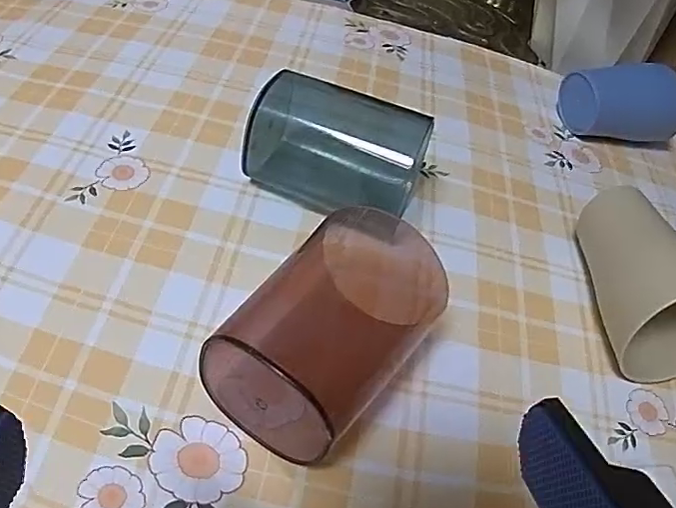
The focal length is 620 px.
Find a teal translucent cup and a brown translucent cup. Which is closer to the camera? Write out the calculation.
Teal translucent cup: at (325, 145), depth ≈ 31.4 cm
Brown translucent cup: at (320, 339), depth ≈ 21.9 cm
Compare the depths: 21.9 < 31.4
Answer: brown translucent cup
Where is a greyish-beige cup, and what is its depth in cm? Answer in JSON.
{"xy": [663, 307], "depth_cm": 25.7}
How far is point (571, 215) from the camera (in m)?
0.391
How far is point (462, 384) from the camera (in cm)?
28.4
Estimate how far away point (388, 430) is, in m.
0.262
